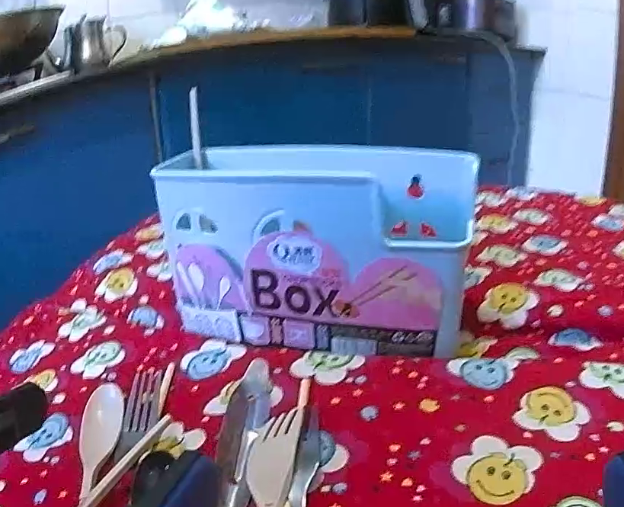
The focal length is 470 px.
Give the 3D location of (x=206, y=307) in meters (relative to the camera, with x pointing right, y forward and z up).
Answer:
(-0.068, 0.294, -0.033)

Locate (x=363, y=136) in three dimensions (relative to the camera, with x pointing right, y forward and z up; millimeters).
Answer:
(106, 1022, 262)

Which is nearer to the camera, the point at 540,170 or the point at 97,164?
the point at 97,164

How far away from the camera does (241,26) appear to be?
757 mm

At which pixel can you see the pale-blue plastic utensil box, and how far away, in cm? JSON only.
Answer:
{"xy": [316, 250], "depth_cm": 25.0}

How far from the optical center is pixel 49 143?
629 mm

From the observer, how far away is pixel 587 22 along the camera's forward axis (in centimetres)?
116.8

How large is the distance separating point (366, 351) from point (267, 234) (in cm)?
9.0

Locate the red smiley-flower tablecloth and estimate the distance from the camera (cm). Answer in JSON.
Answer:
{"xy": [560, 402], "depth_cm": 20.4}

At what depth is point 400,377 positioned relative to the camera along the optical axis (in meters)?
0.241

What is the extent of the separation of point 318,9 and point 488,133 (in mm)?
684

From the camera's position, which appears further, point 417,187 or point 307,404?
point 417,187

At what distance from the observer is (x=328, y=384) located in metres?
0.244

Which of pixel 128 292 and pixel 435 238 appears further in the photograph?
pixel 128 292

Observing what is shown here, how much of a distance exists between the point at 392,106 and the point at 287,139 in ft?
0.974

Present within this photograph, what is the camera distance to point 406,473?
0.181 meters

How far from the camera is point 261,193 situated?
248mm

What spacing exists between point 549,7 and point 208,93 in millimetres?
1183

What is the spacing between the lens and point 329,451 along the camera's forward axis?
0.200 meters
